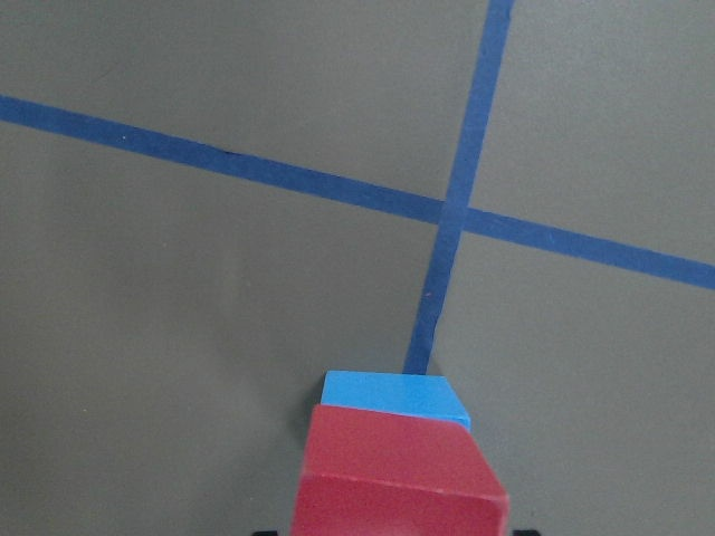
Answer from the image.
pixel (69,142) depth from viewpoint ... 0.209 meters.
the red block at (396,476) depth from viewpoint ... 0.128 meters.
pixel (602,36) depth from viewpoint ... 0.209 meters.
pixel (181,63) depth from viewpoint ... 0.207 meters.
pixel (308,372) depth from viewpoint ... 0.218 meters.
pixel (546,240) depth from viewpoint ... 0.215 meters.
